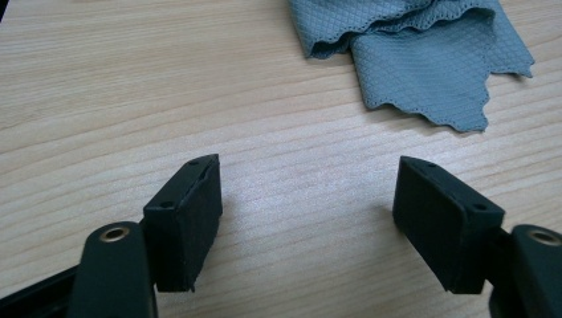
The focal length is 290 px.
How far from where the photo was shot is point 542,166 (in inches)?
4.54

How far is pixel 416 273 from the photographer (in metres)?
0.095

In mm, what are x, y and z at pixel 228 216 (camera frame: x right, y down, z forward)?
(-19, 21, 105)

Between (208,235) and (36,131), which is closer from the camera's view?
(208,235)

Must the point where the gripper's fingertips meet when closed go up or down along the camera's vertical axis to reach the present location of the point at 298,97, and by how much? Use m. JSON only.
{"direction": "up", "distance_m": 0.036}

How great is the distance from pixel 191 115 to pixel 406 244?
0.330ft

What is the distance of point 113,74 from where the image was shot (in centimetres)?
14.1

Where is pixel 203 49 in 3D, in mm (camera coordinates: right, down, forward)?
(-41, -57, 150)

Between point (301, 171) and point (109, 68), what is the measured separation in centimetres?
11.1

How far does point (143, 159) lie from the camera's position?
0.116 m

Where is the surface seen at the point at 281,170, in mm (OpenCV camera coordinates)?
(0, 4, 114)

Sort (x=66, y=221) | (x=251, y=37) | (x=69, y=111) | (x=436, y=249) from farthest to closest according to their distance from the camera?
(x=251, y=37) > (x=69, y=111) > (x=66, y=221) > (x=436, y=249)

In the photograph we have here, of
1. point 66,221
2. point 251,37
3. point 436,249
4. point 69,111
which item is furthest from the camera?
point 251,37

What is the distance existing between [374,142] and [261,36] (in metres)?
0.085

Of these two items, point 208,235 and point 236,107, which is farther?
point 236,107

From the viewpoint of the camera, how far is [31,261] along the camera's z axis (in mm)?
96

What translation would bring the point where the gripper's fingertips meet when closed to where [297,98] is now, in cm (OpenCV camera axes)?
(-0.2, -3.5, 1.9)

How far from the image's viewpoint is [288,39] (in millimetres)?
154

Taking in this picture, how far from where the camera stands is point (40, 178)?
112 mm

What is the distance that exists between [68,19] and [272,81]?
12.7cm

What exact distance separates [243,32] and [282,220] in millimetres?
108

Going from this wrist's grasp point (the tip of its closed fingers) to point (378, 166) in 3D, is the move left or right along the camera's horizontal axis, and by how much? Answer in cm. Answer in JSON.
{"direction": "right", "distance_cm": 2.9}

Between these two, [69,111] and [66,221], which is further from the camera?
[69,111]

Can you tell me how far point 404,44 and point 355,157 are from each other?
0.067 meters

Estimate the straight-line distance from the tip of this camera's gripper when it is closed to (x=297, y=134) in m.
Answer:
0.020

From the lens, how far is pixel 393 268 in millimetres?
96

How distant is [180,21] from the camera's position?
0.162m
